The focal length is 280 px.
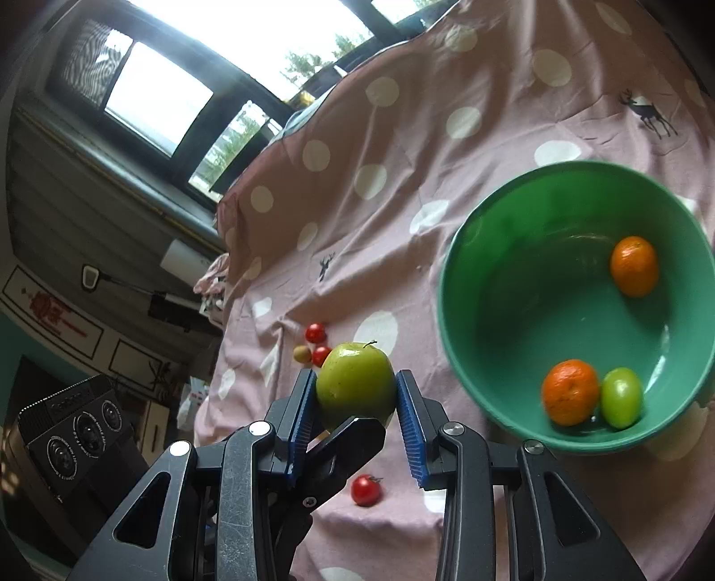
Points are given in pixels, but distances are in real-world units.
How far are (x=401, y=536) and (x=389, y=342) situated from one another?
19.9 cm

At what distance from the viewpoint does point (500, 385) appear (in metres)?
0.18

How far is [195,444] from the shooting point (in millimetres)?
487

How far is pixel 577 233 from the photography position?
0.595ft

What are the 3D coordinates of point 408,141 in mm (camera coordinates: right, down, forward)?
(89, -285, 407)

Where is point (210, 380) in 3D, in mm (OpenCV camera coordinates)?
(-966, 485, 1594)

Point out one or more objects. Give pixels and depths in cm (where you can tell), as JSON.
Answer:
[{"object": "green apple", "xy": [353, 364], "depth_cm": 10.7}, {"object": "small green fruit", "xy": [621, 398]}, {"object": "green bowl", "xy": [447, 286], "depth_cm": 18.5}]

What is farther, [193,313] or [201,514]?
[193,313]

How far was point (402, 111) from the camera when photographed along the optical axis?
0.41 metres

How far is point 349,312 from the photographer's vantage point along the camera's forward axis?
36.7cm

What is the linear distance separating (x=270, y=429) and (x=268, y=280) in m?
0.58

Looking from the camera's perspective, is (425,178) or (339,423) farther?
(425,178)

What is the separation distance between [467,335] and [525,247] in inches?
4.24

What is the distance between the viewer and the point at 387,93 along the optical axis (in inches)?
15.95

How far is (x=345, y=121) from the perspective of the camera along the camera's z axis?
461mm

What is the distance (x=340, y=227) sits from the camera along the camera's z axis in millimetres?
486

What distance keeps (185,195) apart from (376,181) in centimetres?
126.7

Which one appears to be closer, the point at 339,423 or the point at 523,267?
the point at 339,423
